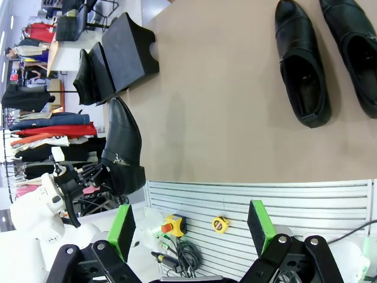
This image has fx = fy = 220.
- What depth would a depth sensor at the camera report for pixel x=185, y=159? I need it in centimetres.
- 65.8 cm
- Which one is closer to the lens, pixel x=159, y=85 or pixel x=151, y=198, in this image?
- Pixel x=159, y=85
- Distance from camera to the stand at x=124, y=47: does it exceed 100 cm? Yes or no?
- No
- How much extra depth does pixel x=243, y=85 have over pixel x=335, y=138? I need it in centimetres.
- 14.1 cm
